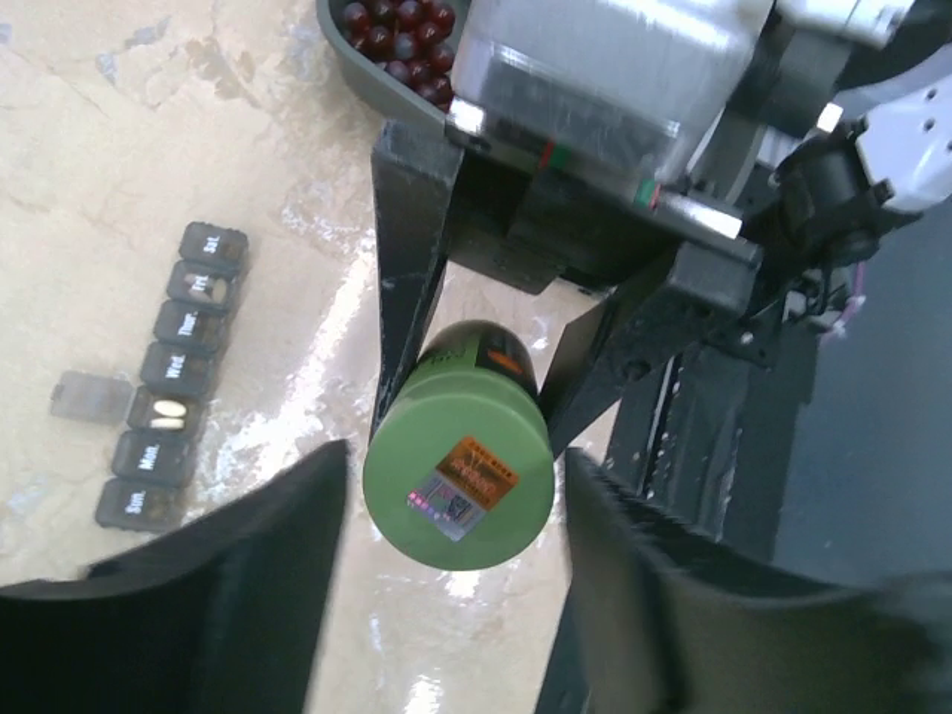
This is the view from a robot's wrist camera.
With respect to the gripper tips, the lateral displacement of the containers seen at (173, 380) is 0.184 m left.
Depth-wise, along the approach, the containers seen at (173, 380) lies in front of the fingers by 0.150 m.
